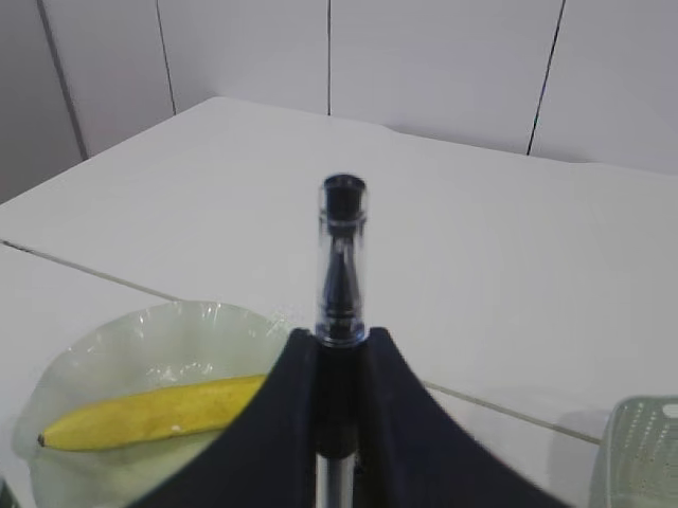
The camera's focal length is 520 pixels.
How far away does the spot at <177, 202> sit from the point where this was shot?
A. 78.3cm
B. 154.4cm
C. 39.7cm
A.
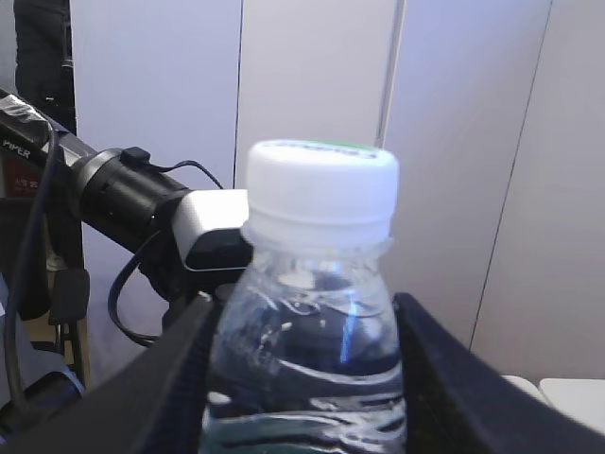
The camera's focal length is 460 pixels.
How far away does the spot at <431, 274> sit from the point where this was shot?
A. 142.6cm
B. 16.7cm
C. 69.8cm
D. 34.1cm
A.
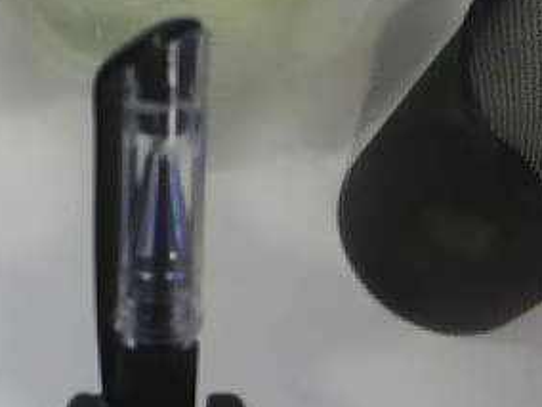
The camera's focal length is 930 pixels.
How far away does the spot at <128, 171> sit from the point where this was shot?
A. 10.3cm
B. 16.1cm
A.
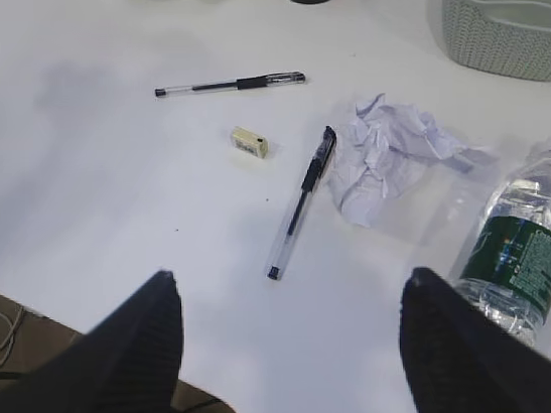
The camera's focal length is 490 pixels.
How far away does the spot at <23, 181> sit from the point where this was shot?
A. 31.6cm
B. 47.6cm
B.
